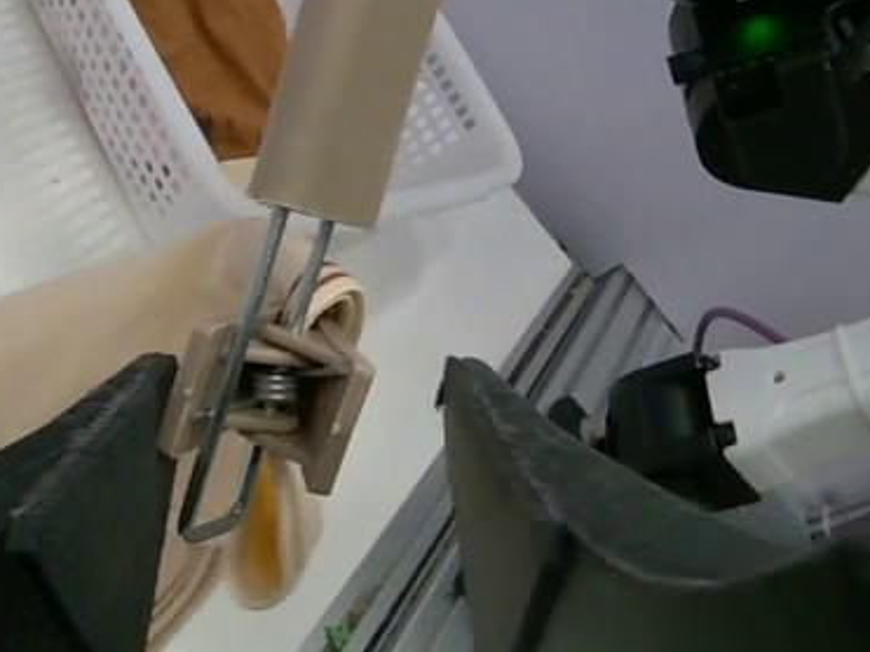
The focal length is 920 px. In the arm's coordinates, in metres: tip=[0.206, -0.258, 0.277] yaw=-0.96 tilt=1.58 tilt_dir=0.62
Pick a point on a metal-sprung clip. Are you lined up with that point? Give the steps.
Metal-sprung clip: at (273, 381)
Spot straight below the gripper: (305, 377)
Offset right in the image ≈ -0.004 m
Offset up in the image ≈ -0.001 m
Image right, in the arm's axes = (cos(yaw), sin(yaw)) = (cos(-0.96), sin(-0.96)) = (0.574, -0.819)
Image up, in the arm's axes = (-sin(yaw), cos(yaw)) = (0.819, 0.574)
Move = offset right × image right + offset up × image up = -0.004 × (0.574, -0.819) + (-0.001) × (0.819, 0.574) = (-0.003, 0.003) m
Goal = tip + move = (0.206, -0.258) + (-0.003, 0.003) = (0.203, -0.255) m
Distance to move = √((-0.003)² + 0.003²) = 0.004 m
Lined up (within 0.02 m)? 0.004 < 0.02, so yes
